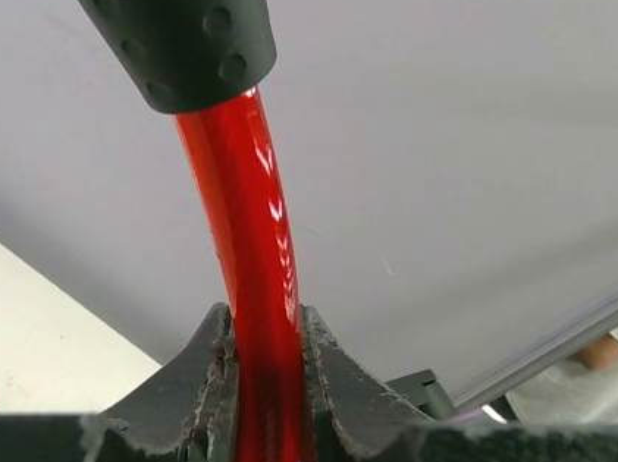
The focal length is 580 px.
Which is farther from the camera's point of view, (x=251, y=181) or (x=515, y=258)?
(x=515, y=258)

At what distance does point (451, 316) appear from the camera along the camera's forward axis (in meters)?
0.81

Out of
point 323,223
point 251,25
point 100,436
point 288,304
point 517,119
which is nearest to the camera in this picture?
point 100,436

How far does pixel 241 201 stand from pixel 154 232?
0.75 meters

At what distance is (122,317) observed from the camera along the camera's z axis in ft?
2.84

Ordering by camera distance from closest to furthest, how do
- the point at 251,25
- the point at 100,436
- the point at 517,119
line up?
the point at 100,436 → the point at 251,25 → the point at 517,119

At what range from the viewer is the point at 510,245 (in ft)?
2.49

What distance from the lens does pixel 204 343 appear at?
0.349ft

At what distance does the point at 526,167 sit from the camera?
70.9 cm

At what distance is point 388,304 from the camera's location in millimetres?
809

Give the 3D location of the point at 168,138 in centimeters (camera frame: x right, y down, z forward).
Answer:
(-18.5, -12.1, 74.7)

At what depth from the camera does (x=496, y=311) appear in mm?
809

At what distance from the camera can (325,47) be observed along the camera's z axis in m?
0.65

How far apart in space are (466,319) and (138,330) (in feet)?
1.61

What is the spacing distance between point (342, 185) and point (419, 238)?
0.12m

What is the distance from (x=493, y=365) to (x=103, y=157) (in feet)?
2.06

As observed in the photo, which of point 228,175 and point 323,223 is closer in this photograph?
point 228,175

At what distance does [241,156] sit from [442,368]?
83.5cm

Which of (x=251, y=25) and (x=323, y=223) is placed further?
(x=323, y=223)

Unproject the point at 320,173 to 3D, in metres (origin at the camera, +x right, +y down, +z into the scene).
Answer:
(0.014, -0.071, 0.722)

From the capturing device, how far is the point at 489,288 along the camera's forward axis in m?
0.79

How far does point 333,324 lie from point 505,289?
0.24 metres

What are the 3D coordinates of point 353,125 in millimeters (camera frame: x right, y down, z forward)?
(51, -125, 692)
